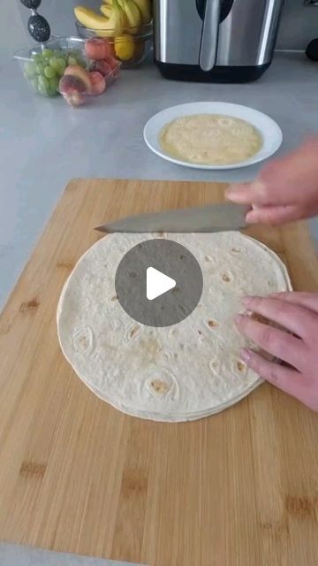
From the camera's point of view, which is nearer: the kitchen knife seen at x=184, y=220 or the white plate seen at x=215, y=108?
The kitchen knife
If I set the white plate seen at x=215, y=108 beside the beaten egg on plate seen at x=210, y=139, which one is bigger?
The white plate
